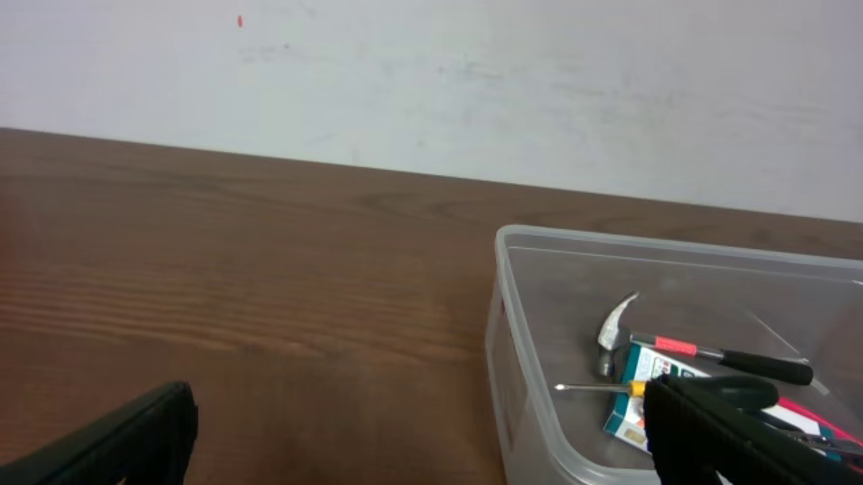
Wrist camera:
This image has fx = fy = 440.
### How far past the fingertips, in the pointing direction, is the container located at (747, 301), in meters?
0.237 m

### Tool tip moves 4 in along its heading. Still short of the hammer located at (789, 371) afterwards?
yes

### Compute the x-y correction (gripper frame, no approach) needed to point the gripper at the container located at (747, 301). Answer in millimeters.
263 mm right, 132 mm down

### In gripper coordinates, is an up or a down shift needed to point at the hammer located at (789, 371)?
down

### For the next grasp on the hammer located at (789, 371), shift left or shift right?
right

